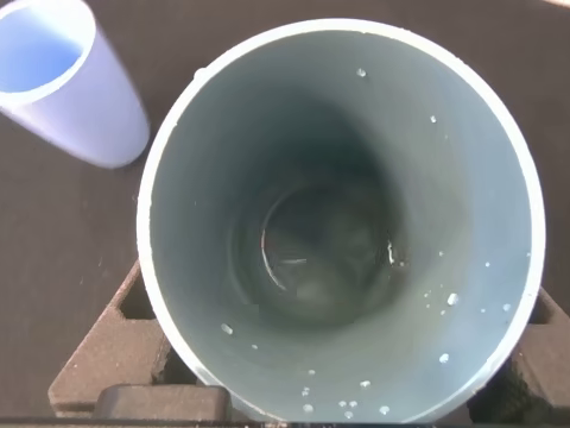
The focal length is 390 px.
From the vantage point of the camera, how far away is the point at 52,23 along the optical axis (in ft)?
0.784

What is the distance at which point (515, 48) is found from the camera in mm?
303

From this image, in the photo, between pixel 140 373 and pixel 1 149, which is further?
pixel 1 149

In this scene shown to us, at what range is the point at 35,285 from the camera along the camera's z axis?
10.83 inches

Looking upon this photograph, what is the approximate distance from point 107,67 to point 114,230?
4.47 inches

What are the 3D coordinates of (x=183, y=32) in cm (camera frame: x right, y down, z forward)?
(-9.0, -16.2, 34.7)

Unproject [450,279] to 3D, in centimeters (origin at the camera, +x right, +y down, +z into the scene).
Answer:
(4.6, 1.8, 10.5)

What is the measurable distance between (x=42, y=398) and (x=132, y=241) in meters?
0.113

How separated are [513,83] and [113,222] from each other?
12.60 inches

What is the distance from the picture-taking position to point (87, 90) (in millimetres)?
225

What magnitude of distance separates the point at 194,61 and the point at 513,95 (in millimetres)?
258

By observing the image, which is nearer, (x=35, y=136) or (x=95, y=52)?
(x=95, y=52)

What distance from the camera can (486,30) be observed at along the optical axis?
31.2cm

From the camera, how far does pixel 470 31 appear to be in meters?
0.313

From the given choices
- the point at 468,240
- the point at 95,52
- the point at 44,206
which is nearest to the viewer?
the point at 468,240

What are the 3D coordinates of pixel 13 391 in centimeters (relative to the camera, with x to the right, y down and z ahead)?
(-17.6, 11.5, 25.1)

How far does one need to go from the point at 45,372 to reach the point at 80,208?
0.378ft

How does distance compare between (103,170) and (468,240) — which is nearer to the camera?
(468,240)

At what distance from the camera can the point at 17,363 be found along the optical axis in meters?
0.257

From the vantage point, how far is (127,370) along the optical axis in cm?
10.2

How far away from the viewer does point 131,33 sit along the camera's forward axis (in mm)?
354

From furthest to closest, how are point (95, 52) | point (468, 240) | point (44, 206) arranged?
point (44, 206)
point (95, 52)
point (468, 240)

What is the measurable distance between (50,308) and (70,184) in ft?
0.309
